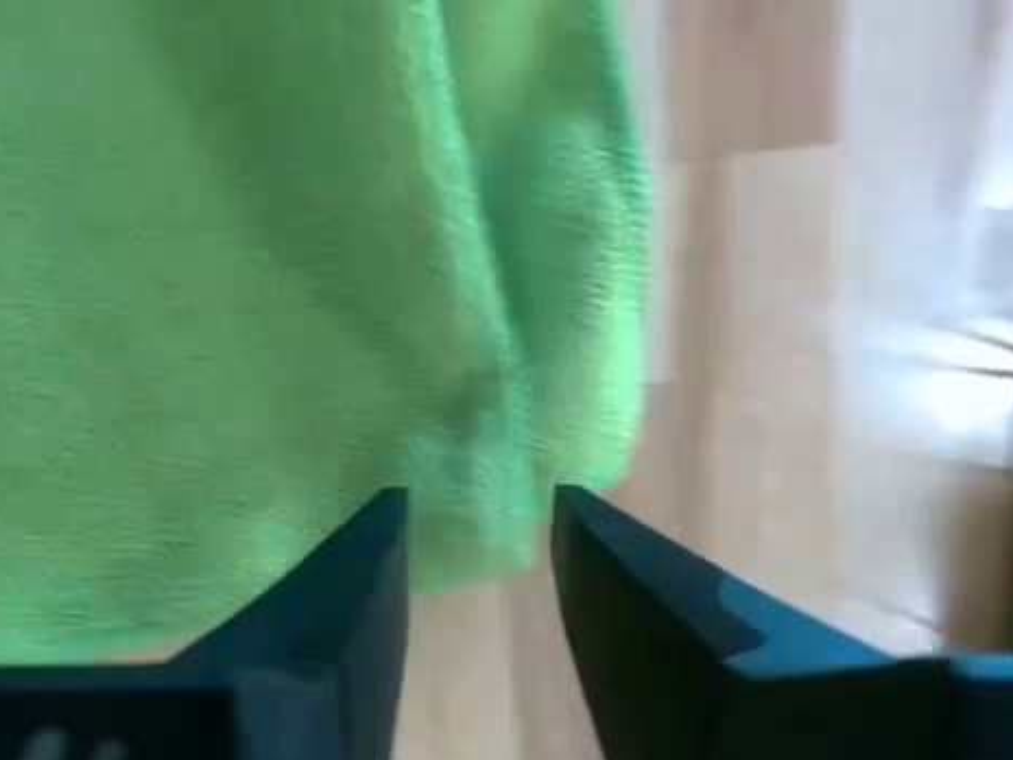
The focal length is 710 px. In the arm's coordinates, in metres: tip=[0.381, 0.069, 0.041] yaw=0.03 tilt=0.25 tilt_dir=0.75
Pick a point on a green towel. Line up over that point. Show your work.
Green towel: at (177, 263)
Spot straight below the gripper: (438, 455)
Error right in the picture ~ -0.049 m
Error up in the picture ~ 0.037 m
Picture right, in the arm's axes = (cos(yaw), sin(yaw)) = (cos(0.03), sin(0.03)) = (1.000, 0.030)
Picture up, in the arm's axes = (-sin(yaw), cos(yaw)) = (-0.030, 1.000)
Move = error right * picture right + error up * picture up = -0.049 * (1.000, 0.030) + 0.037 * (-0.030, 1.000) = (-0.050, 0.036) m
Target = tip + move = (0.381, 0.069) + (-0.050, 0.036) = (0.331, 0.105) m
Distance to move = sqrt((-0.050)**2 + 0.036**2) = 0.062 m
Lined up already (within 0.02 m)? 0.062 >= 0.02, so no
